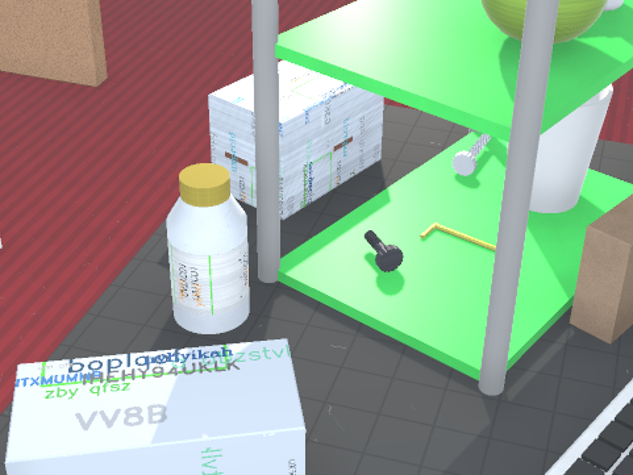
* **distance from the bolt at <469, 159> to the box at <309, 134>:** 5.2 inches
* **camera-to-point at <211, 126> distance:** 30.7 inches
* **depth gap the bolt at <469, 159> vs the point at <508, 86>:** 9.2 inches
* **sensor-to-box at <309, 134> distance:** 29.9 inches
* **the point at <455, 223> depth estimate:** 29.8 inches
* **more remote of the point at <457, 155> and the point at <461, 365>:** The point at <457, 155>
